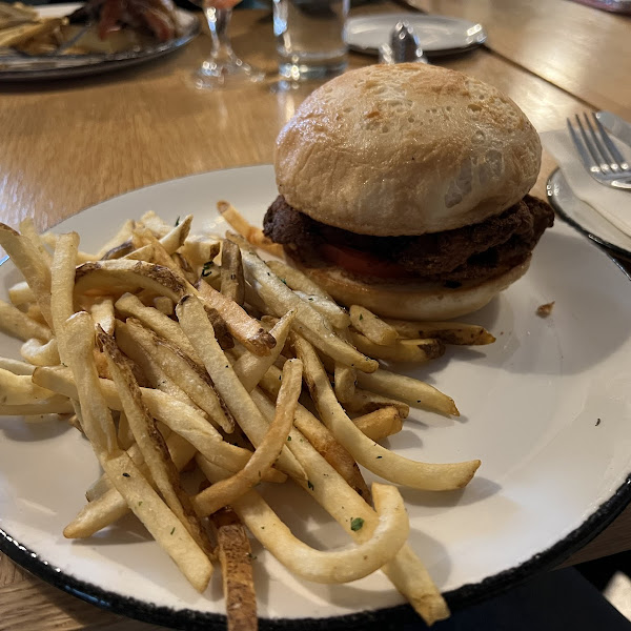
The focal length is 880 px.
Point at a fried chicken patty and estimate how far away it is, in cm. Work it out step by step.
Pixel: (425, 248)
Endpoints: (265, 233), (534, 244)
Span in pixels = sqrt((534 - 265)^2 + (244 - 233)^2) = 269 px
Real span: about 11.9 cm
Depth = focal length * real span / span in pixels = 880 * 11.9 / 269 = 38.9 cm
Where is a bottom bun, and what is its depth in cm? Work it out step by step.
Pixel: (413, 293)
Endpoints: (293, 262), (521, 277)
Span in pixels = sqrt((521 - 293)^2 + (277 - 262)^2) = 228 px
Real span: about 10.1 cm
Depth = focal length * real span / span in pixels = 880 * 10.1 / 228 = 39.0 cm
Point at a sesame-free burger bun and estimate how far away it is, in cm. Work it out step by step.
Pixel: (406, 151)
Endpoints: (276, 156), (538, 147)
Span in pixels = sqrt((538 - 276)^2 + (156 - 147)^2) = 262 px
Real span: about 11.2 cm
Depth = focal length * real span / span in pixels = 880 * 11.2 / 262 = 37.6 cm
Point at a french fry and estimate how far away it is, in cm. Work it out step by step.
Pixel: (125, 464)
Endpoints: (66, 323), (199, 590)
Span in pixels = sqrt((199 - 66)^2 + (590 - 323)^2) = 298 px
Real span: about 10.0 cm
Depth = focal length * real span / span in pixels = 880 * 10.0 / 298 = 29.5 cm
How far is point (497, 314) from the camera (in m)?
0.41
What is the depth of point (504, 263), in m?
0.40
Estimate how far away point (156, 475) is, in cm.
29.7
